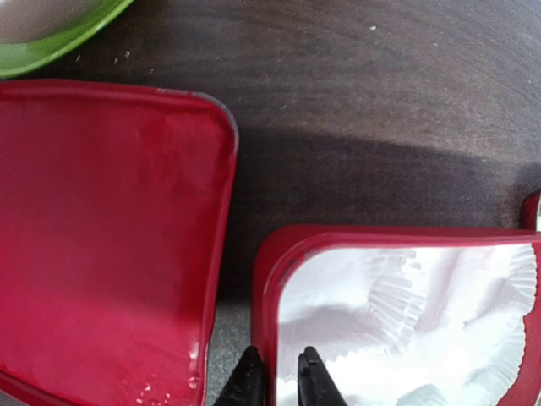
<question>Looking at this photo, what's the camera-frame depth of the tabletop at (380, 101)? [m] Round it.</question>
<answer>0.14 m</answer>
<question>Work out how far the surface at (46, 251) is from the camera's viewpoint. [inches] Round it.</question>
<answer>5 in</answer>
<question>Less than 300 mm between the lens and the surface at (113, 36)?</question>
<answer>Yes</answer>
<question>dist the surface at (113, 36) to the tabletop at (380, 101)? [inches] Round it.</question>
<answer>6 in</answer>
